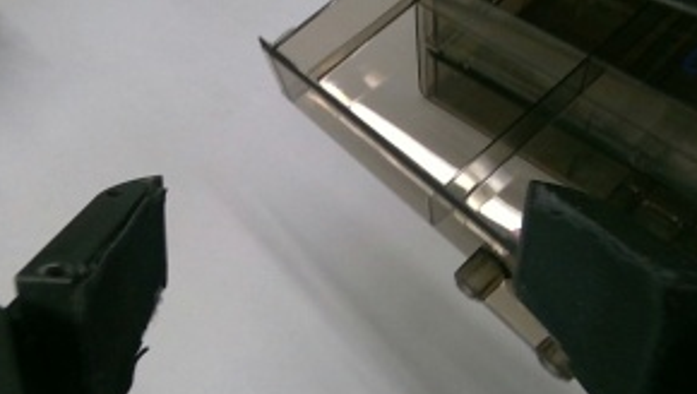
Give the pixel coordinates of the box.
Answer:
[623, 27]

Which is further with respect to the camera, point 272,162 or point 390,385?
point 272,162

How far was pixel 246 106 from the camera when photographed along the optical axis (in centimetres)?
28.6

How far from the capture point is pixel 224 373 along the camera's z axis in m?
0.21

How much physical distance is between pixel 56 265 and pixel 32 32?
1.238ft

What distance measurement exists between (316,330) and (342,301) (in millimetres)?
16

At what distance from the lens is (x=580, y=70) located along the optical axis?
0.591 ft

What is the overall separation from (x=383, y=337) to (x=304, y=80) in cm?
10.9

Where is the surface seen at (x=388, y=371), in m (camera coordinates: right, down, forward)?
(0.014, 0.067, 0.206)

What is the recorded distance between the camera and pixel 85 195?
0.897ft

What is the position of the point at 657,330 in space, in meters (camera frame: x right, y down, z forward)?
(0.038, 0.017, 0.071)

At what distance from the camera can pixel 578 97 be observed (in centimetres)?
19.3

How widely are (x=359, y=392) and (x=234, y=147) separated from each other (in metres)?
0.14

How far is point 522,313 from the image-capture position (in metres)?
0.12

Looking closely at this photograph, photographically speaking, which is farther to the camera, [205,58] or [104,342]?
[205,58]

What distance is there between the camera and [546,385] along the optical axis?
0.20 meters

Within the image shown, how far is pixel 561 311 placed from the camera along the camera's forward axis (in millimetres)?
91
